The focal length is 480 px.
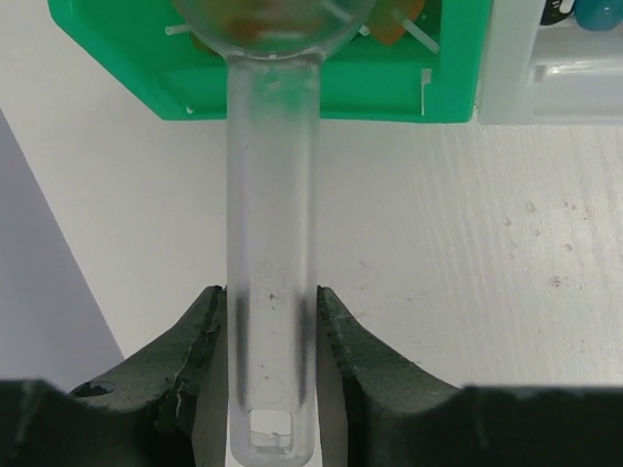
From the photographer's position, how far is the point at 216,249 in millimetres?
259

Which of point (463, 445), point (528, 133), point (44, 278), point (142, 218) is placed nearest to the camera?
point (463, 445)

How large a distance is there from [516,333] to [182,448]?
0.190 m

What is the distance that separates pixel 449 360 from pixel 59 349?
26.2 cm

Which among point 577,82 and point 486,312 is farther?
point 486,312

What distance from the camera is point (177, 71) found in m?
0.177

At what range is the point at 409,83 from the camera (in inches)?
6.10

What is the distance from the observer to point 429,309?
23.0 centimetres

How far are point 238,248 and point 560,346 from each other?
0.534 ft

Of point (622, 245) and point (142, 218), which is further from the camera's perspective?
point (142, 218)

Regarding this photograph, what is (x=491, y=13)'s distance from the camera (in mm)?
117

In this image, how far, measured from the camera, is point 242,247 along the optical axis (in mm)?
128

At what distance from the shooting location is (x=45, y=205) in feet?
1.050

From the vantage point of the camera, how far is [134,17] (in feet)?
0.541

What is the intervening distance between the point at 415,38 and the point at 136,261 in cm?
20.4

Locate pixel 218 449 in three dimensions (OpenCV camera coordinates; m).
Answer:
(-0.020, 0.047, 0.102)

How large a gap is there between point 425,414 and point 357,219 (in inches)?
7.33

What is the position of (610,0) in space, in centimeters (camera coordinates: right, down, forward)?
(8.6, -6.7, 14.4)

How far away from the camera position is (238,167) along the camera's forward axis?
12.8 centimetres

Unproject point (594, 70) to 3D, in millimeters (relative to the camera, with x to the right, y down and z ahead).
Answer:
(77, -45, 135)

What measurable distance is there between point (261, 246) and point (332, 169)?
0.328ft

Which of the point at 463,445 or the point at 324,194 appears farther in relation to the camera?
the point at 324,194

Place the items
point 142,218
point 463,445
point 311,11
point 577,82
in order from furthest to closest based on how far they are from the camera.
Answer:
point 142,218 > point 577,82 > point 311,11 > point 463,445
